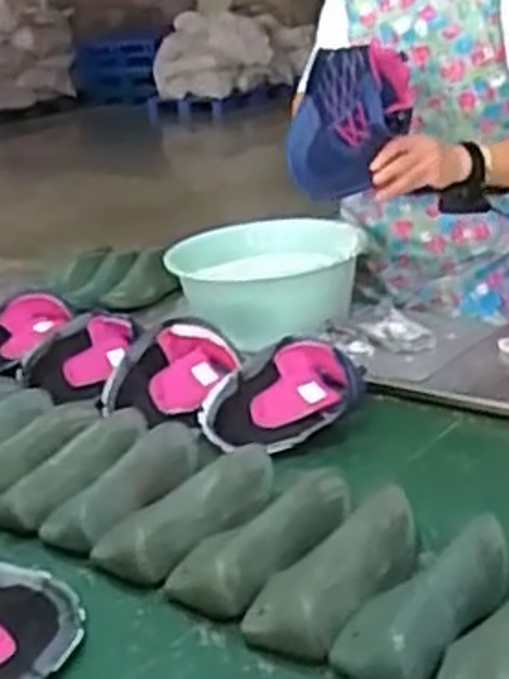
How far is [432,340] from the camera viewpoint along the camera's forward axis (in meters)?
1.489

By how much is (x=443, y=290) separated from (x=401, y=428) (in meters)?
0.415

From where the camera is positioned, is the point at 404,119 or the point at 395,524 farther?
the point at 404,119

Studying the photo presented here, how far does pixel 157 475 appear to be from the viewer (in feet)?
3.608

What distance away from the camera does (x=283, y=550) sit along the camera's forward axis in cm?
99.1

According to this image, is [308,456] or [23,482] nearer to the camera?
[23,482]

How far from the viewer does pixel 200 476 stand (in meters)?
1.091

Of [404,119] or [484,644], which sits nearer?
[484,644]

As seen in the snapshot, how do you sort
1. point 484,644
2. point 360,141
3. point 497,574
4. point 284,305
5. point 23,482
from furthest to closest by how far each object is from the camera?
point 284,305, point 360,141, point 23,482, point 497,574, point 484,644

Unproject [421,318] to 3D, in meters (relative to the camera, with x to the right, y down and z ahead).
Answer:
(0.263, -0.033, 1.644)

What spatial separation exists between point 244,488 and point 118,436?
0.203 m

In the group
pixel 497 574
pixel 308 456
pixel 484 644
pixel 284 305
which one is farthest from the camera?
pixel 284 305

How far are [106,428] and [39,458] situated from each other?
0.087 m

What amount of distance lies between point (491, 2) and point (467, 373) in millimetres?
550

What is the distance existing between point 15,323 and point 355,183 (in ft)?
2.118

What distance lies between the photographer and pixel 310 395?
135.2 cm

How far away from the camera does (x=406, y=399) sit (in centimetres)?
136.9

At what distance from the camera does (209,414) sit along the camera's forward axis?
1345 millimetres

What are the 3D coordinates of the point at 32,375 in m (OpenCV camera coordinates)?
(-0.334, 0.054, 1.531)

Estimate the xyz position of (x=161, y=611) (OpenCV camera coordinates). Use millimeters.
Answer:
(-89, 260, 977)

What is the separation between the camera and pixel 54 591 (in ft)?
3.212

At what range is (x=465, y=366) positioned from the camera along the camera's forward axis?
145.2 centimetres

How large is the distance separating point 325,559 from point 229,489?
0.175 meters
